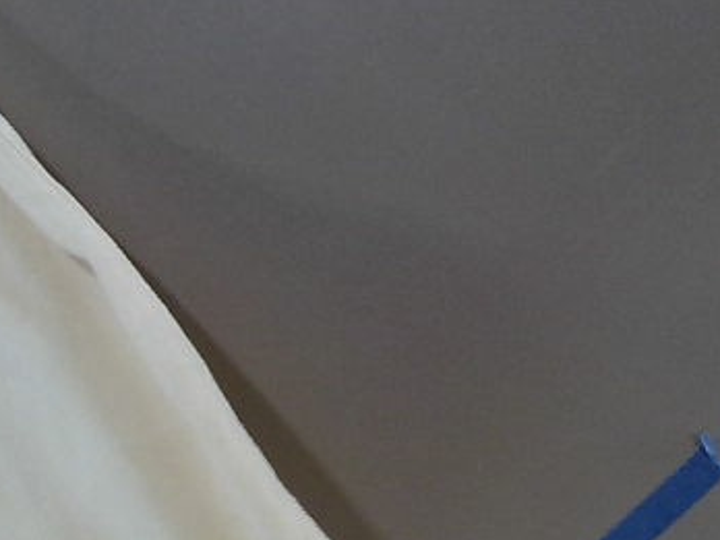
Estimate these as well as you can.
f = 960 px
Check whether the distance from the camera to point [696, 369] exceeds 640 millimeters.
no
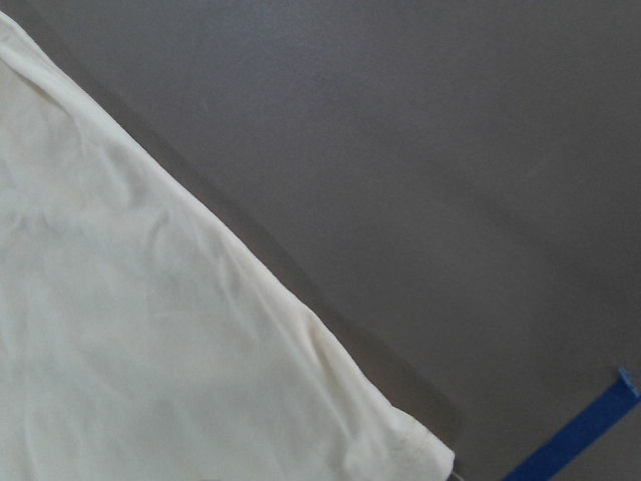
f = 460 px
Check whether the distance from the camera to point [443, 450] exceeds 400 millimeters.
no
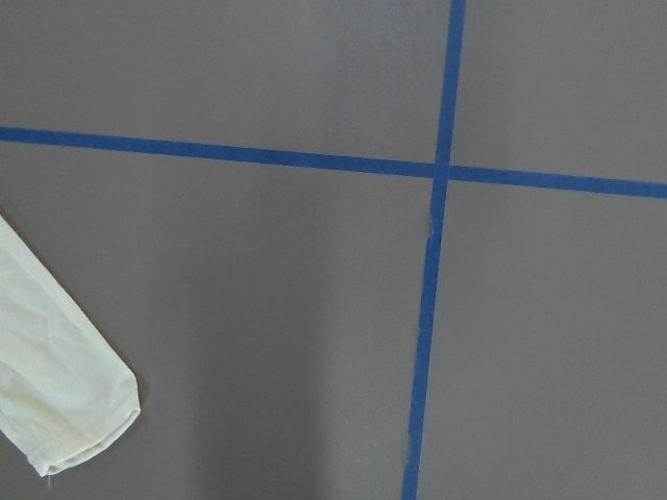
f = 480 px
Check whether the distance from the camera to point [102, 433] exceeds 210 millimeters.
yes
